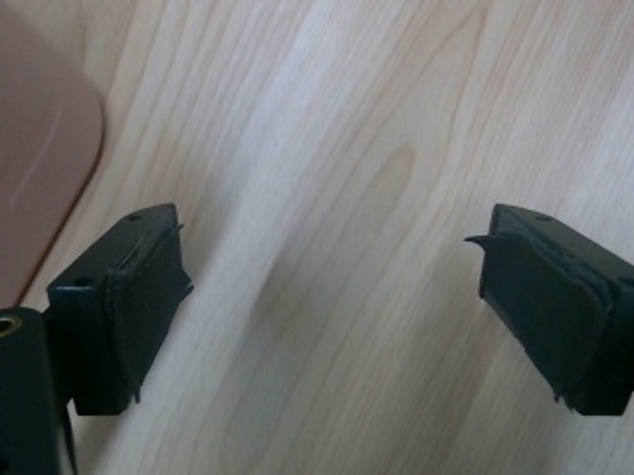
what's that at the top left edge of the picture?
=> it's a smooth pinkish object with a rounded corner, only partly in view.
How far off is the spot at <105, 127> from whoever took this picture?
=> Roughly 14.1 cm
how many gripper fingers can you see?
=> two fingers
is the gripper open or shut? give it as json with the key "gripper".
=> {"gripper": "open"}
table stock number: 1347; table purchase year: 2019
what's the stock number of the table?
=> 1347
